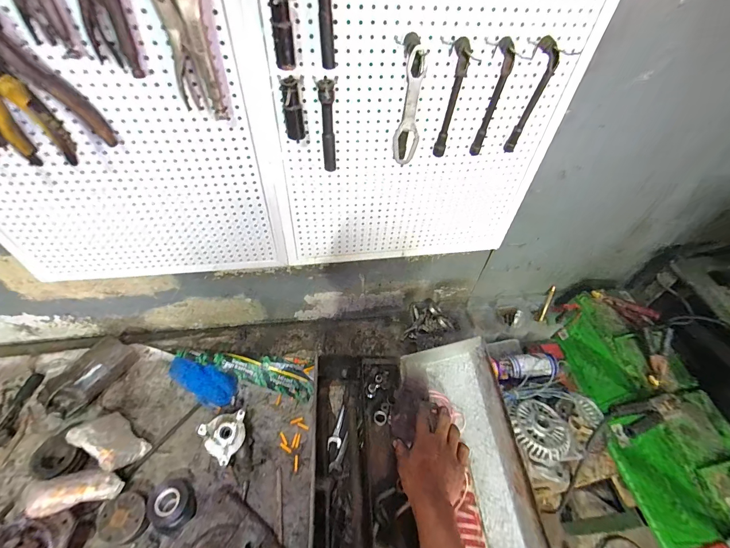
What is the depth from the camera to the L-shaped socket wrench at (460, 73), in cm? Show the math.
Opposite edges: (463, 36), (442, 155)
True size across the view ≈ 17.6 cm
Size in the image = √((463 - 442)² + (155 - 36)²) = 121 px
Focal length ≈ 340 px
Distance from the camera = focal length · true size / size in the image = 340 · 17.6 / 121 = 49.5 cm
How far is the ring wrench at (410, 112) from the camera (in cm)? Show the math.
Opposite edges: (415, 47), (402, 165)
True size across the view ≈ 16.6 cm
Size in the image = √((415 - 402)² + (165 - 47)²) = 119 px
Distance from the camera = focal length · true size / size in the image = 340 · 16.6 / 119 = 47.4 cm
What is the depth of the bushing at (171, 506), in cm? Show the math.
Opposite edges: (169, 479), (169, 534)
True size across the view ≈ 10.7 cm
Size in the image = 534 - 479 = 55 px
Distance from the camera = focal length · true size / size in the image = 340 · 10.7 / 55 = 66.1 cm
